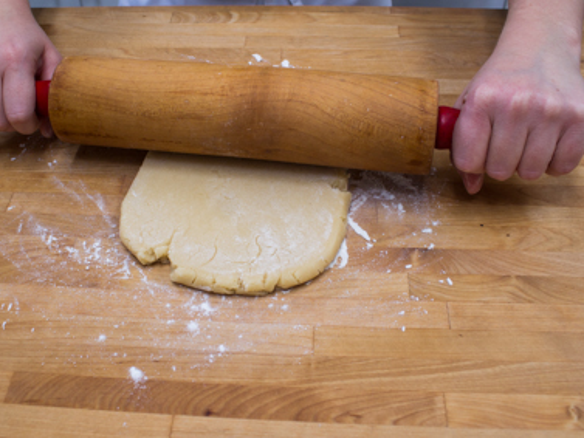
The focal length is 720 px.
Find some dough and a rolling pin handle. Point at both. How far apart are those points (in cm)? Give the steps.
Dough: pixel (236, 220), depth ≈ 49.6 cm
Rolling pin handle: pixel (453, 118), depth ≈ 47.6 cm
Difference across the image ≈ 16.1 cm
Depth difference = 49.6 - 47.6 = 2.0 cm
Total distance = √(difference across the image² + depth difference²) = √(16.1² + 2.0²) = 16.2 cm
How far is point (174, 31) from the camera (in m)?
0.649
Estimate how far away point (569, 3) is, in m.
0.510
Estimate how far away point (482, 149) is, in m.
0.468
